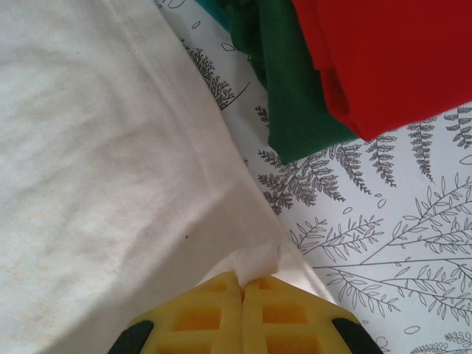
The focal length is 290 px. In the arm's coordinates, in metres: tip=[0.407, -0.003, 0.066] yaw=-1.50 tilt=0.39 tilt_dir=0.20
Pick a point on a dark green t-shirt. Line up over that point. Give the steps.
Dark green t-shirt: at (291, 88)
Going straight down, the gripper lands at: (245, 243)
Error right in the picture ≈ 0.018 m
Error up in the picture ≈ 0.065 m
Picture right, in the arm's axes = (cos(yaw), sin(yaw)) = (cos(-1.50), sin(-1.50)) = (0.071, -0.997)
Picture up, in the arm's axes = (-sin(yaw), cos(yaw)) = (0.997, 0.071)
Move = error right · picture right + error up · picture up = 0.018 · (0.071, -0.997) + 0.065 · (0.997, 0.071) = (0.066, -0.013) m
New position = tip + move = (0.407, -0.003) + (0.066, -0.013) = (0.473, -0.016) m
Length of the move = √(0.066² + (-0.013)²) = 0.067 m
Lined up to begin with (within 0.02 m)? 0.067 ≥ 0.02, so no
